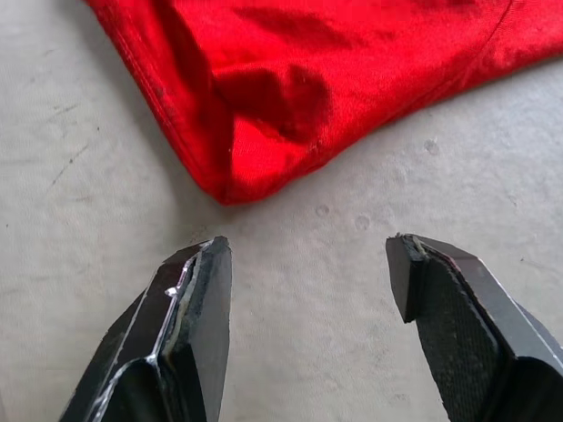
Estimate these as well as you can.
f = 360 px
Depth of point (494, 96) from the viewer? -> 146 mm
Distance between point (303, 106) and point (211, 96) please -> 33 mm
depth from camera for point (363, 164) -> 135 mm
how far between point (363, 164) and point (114, 18) -> 112 mm
Let me know the depth of point (211, 96). -> 128 mm
Would point (448, 164) be more than 82 mm from the camera in this shot? -> yes
